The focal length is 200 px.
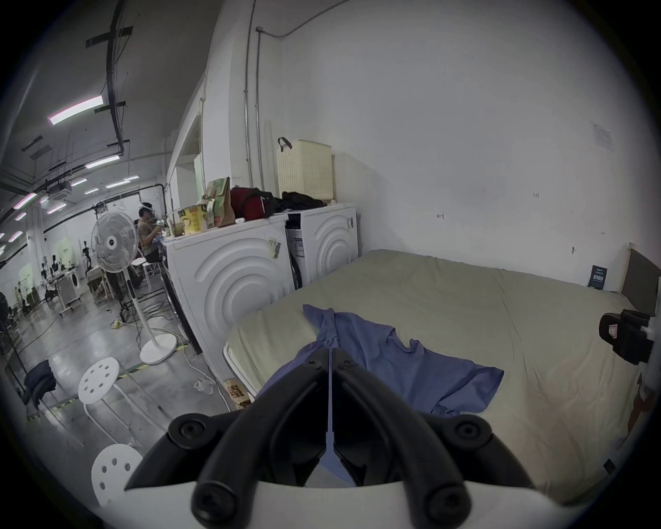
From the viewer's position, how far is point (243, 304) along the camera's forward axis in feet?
2.626

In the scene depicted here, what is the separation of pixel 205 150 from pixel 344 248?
2.067 meters

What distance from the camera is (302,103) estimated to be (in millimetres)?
1503

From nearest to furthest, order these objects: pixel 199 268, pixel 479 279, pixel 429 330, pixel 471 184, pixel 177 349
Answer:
pixel 429 330, pixel 199 268, pixel 479 279, pixel 471 184, pixel 177 349

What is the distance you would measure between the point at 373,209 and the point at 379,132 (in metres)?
0.601

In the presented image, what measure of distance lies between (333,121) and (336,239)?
3.537ft

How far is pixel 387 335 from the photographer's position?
53.5 centimetres

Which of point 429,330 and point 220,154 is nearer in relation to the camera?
point 429,330

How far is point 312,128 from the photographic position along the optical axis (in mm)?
1556

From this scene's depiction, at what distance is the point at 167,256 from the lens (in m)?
0.521

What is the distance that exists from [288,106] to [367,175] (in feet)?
4.168

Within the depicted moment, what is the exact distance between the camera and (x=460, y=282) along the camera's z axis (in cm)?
79.7

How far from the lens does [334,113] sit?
135.5 cm

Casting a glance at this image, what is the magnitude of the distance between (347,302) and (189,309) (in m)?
0.615

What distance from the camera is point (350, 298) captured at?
77.1 centimetres

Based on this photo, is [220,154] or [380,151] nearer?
[380,151]

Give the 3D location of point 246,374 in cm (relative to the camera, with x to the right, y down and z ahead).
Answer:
(-24.6, 32.1, 48.1)

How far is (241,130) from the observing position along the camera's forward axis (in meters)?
1.396

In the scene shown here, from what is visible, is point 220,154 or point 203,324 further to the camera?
point 220,154

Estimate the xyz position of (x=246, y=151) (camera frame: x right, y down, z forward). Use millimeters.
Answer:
(-771, -1047, 1495)

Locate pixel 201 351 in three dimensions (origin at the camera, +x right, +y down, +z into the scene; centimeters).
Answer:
(-55.8, 37.5, 67.3)

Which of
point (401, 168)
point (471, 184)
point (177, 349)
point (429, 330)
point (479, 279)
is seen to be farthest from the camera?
point (177, 349)

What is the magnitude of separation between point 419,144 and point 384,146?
268 mm
